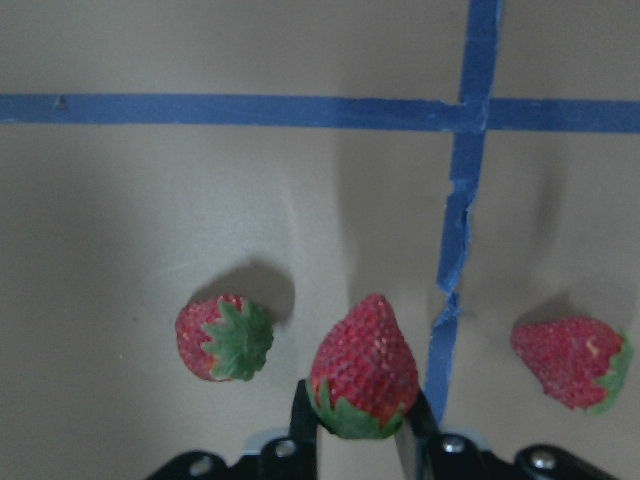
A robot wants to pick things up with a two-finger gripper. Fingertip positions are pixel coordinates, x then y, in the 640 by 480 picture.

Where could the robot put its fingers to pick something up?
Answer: [[156, 338], [312, 305]]

